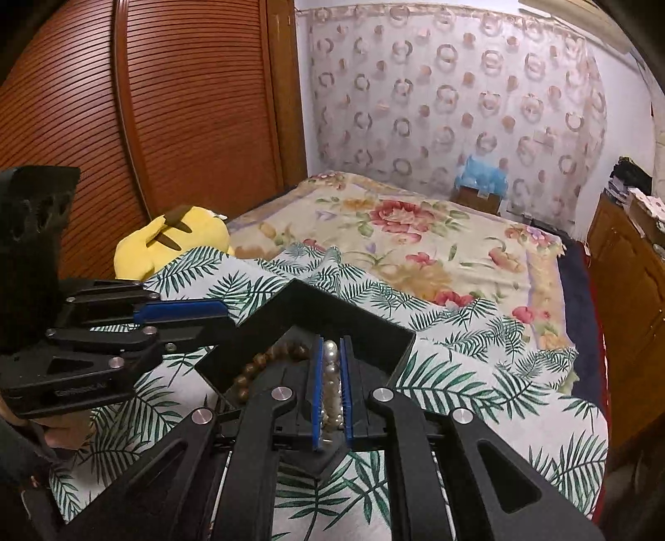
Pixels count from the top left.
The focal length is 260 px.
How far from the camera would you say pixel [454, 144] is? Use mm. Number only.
1492

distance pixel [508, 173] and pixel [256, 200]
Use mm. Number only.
1673

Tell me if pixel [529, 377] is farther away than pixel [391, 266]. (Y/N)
N

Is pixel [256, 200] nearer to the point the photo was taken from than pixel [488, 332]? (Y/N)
N

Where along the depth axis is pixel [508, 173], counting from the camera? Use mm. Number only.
1371

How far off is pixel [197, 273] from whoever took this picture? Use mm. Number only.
360

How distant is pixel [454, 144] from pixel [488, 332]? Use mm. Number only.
1576

